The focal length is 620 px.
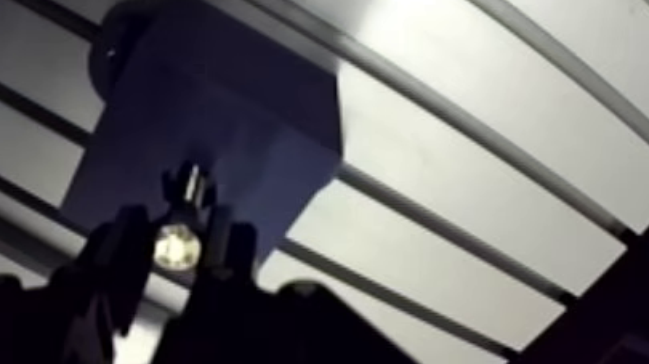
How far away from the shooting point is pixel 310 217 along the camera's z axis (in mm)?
293

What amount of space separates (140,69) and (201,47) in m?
0.026

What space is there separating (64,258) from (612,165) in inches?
11.35

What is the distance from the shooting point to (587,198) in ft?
0.982

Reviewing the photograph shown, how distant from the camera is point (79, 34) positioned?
0.246 metres

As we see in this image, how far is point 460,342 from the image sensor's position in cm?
33.9

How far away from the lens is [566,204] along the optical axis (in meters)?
0.292

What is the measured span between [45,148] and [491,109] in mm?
208

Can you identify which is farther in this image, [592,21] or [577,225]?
[577,225]

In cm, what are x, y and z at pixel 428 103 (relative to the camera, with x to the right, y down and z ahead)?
(4.7, -3.5, 27.1)

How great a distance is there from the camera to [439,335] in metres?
0.336

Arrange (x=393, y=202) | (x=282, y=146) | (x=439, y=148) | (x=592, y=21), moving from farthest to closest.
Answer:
(x=393, y=202)
(x=439, y=148)
(x=592, y=21)
(x=282, y=146)

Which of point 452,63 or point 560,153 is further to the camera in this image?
point 560,153

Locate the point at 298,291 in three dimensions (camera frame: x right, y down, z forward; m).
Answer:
(-0.005, 0.023, 0.129)

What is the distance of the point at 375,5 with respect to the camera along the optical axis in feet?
0.789

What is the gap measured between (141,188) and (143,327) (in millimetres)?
148

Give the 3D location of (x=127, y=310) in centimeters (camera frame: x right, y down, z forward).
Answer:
(-4.9, 3.2, 14.6)

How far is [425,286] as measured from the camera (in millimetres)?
317

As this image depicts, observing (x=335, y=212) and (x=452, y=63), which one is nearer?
(x=452, y=63)

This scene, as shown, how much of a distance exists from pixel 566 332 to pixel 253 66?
172.6cm

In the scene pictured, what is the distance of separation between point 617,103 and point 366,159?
0.414 feet

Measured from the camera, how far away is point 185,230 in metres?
0.177

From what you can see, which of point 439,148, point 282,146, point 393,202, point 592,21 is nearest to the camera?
point 282,146
